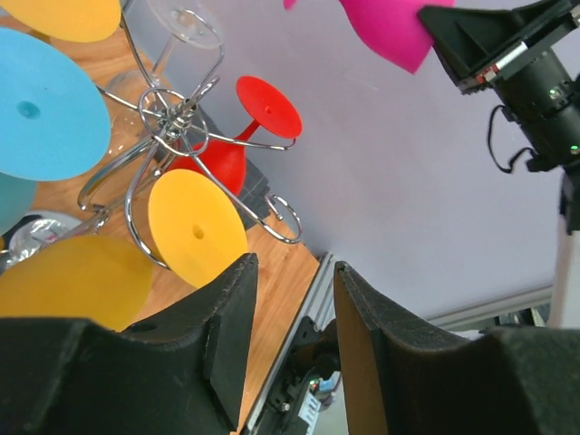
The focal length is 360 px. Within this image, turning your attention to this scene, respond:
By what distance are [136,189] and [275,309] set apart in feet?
1.771

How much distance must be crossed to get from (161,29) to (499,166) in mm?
734

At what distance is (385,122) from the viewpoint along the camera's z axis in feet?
2.262

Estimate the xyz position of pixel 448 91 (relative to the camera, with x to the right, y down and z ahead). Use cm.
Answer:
(27.0, -22.9, 62.0)

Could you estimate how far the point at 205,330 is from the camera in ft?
0.240

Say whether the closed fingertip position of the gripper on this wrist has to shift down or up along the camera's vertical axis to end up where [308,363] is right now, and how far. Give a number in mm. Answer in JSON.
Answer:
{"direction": "down", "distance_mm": 236}

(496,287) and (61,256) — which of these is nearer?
(61,256)

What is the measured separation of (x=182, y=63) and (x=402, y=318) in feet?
2.718

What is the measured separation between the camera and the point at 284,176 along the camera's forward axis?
2.748 feet

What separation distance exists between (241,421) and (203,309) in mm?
543

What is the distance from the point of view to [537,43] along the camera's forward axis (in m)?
0.312

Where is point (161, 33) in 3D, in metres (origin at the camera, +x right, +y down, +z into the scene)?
(-0.285, -0.400, 0.746)

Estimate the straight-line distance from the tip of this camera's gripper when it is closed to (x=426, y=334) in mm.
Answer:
82

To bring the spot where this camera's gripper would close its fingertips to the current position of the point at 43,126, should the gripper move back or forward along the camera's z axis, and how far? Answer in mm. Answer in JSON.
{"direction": "forward", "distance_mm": 23}

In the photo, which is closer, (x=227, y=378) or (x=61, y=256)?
(x=227, y=378)

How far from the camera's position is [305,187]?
0.833 m

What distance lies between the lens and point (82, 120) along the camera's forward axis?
189 mm

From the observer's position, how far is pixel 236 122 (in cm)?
80.7

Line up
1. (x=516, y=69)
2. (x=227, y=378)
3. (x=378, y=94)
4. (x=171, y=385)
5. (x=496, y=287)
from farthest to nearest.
(x=496, y=287) → (x=378, y=94) → (x=516, y=69) → (x=227, y=378) → (x=171, y=385)

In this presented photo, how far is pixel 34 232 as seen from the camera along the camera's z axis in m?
0.430

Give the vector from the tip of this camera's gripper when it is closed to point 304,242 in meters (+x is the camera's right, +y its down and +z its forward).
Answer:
(0.025, 0.038, 0.776)

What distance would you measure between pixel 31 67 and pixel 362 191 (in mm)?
674

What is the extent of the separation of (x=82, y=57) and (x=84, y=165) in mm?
565

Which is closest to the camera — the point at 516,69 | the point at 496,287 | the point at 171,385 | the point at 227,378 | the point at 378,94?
the point at 171,385

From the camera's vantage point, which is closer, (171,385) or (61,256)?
(171,385)

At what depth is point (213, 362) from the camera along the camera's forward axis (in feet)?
0.245

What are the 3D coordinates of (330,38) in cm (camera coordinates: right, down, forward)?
(6.4, -33.4, 64.4)
